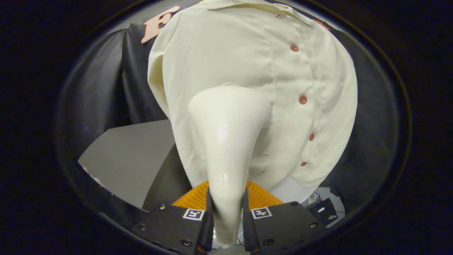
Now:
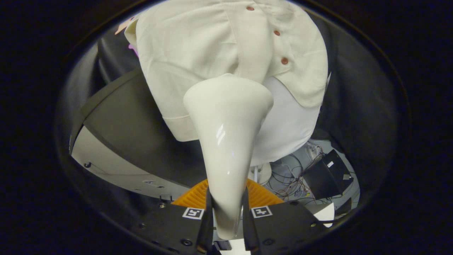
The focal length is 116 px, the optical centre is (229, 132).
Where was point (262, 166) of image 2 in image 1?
hidden
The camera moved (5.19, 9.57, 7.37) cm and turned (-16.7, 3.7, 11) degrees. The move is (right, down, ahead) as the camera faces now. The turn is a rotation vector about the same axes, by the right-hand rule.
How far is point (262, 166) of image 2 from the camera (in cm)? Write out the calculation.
Same point in image 1: hidden, so can't triangulate
Depth by eye ≈ 72.9 cm
